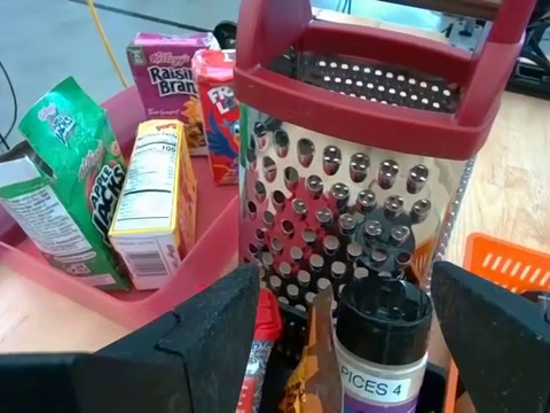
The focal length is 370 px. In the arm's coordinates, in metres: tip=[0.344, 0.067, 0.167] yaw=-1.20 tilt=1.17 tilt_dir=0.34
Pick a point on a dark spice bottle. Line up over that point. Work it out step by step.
Dark spice bottle: pixel (380, 343)
Where the gripper would land: (326, 356)
Error right in the image ≈ 0.026 m
Error up in the image ≈ 0.010 m
Image right, in the arm's axes = (cos(yaw), sin(yaw)) = (cos(-1.20), sin(-1.20)) = (0.362, -0.932)
Image up, in the arm's axes = (-sin(yaw), cos(yaw)) = (0.932, 0.362)
Move = error right × image right + error up × image up = 0.026 × (0.362, -0.932) + 0.010 × (0.932, 0.362) = (0.019, -0.021) m
New position = tip + move = (0.344, 0.067) + (0.019, -0.021) = (0.363, 0.046) m
Length of the move = √(0.019² + (-0.021)²) = 0.028 m
Lined up before moving (within 0.02 m)? 0.028 ≥ 0.02, so no
